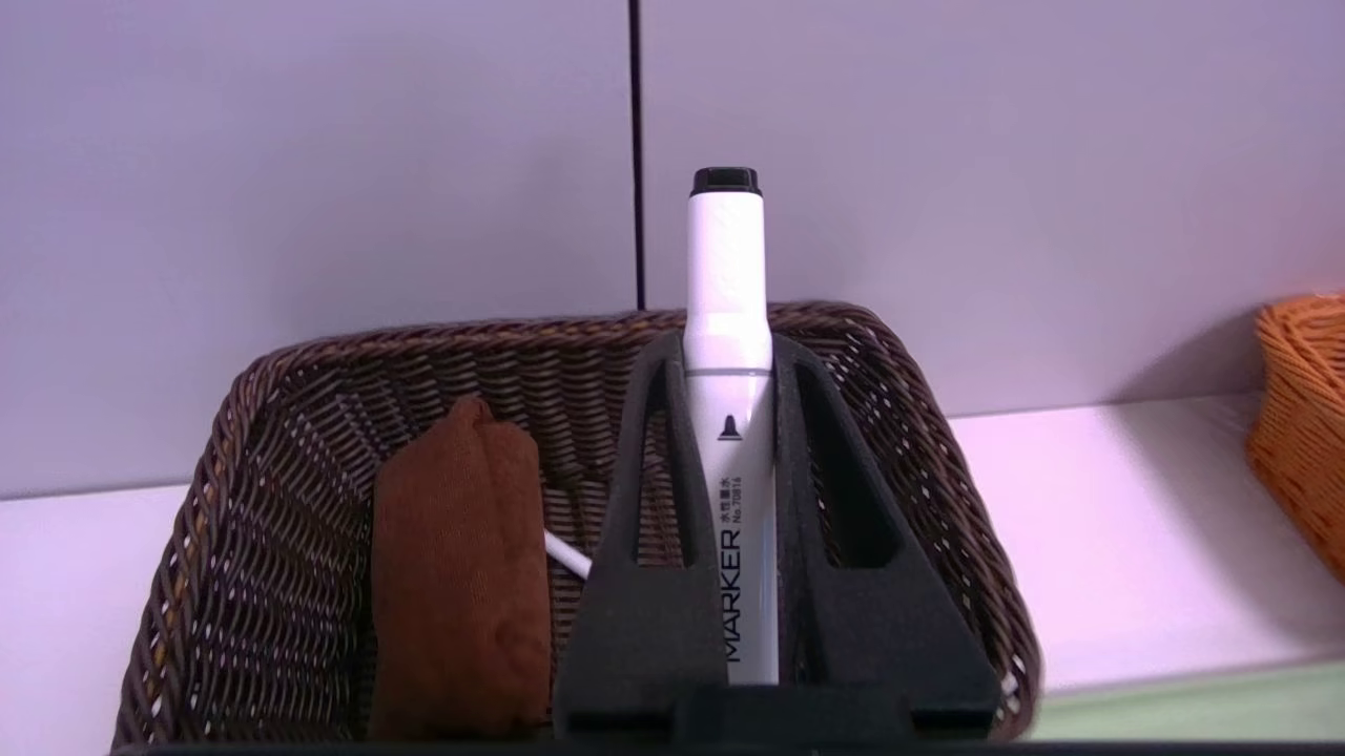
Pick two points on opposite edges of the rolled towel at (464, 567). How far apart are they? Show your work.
Actual size ~ 7.3 cm
Opposite edges: (372, 566), (547, 569)
Size in pixels = sqrt((547 - 372)**2 + (569 - 566)**2) = 175 px
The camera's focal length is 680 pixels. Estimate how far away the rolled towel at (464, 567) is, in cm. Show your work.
Distance from the camera = focal length * actual size / size in pixels = 680 * 7.3 / 175 = 28.4 cm
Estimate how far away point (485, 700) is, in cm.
25.8
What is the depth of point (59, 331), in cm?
29.2
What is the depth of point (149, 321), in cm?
29.3
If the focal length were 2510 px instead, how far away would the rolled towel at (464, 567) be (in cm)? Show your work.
Distance from the camera = focal length * actual size / size in pixels = 2510 * 7.3 / 175 = 104.7 cm
